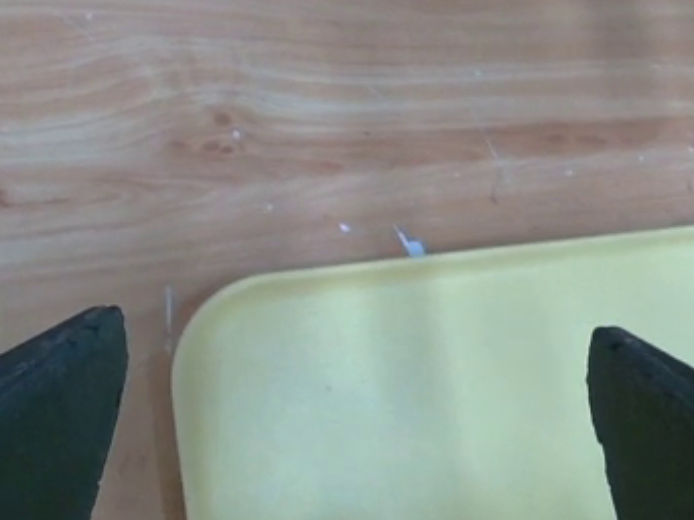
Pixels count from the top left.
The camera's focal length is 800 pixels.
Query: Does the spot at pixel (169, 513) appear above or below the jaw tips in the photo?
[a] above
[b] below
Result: [b]
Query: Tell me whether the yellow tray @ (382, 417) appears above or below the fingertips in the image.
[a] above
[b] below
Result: [b]
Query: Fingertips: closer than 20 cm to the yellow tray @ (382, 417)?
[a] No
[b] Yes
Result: [b]
